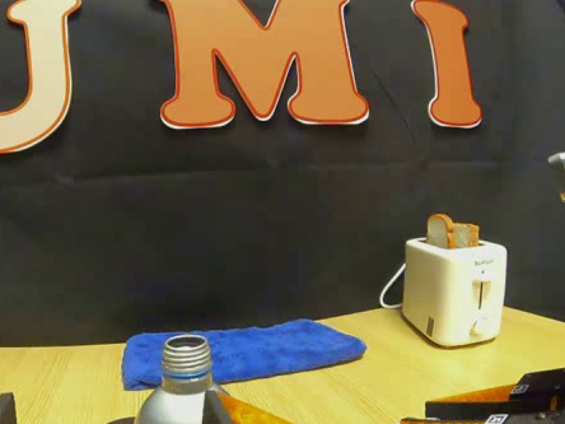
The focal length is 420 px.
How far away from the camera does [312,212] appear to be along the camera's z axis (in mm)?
692

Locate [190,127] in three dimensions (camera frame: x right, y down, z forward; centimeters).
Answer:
(-13.1, -14.2, 58.6)

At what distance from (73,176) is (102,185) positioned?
47 millimetres

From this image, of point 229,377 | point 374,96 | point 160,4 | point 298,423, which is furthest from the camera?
point 374,96

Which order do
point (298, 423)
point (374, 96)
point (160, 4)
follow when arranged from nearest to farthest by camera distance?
point (298, 423)
point (160, 4)
point (374, 96)

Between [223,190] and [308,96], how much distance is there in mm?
230

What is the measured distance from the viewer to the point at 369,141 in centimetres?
72.6

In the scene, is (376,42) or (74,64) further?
(376,42)

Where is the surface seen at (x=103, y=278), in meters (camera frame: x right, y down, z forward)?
(-0.267, 0.116, 0.565)

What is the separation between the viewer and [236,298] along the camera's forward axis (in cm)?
65.6

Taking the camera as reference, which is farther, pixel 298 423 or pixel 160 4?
pixel 160 4

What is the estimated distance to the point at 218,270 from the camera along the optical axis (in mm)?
636

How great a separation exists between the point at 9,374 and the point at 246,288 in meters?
0.40

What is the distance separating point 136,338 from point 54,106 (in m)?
0.42

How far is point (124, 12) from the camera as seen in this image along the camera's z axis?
1.747 feet

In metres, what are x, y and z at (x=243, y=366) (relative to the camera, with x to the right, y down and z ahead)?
(-0.036, 0.216, 0.480)

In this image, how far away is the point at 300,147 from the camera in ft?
2.19

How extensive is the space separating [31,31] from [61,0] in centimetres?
7.7

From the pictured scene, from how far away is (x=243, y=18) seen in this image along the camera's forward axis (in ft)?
1.98

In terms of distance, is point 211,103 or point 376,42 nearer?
point 211,103

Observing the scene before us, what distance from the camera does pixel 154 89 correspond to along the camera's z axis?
56.3 cm

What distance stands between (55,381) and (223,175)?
0.42 m

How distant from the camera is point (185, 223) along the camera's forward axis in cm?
60.6
